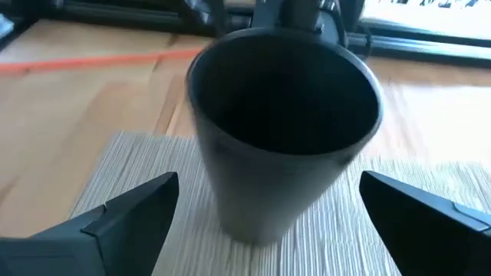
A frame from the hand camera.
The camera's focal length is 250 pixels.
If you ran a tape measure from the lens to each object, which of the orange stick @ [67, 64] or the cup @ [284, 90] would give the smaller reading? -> the cup
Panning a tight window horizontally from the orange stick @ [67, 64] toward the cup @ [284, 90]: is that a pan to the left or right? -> right
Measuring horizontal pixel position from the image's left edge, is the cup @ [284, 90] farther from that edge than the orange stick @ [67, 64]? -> yes
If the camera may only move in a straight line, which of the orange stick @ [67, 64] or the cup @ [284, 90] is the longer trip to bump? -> the orange stick
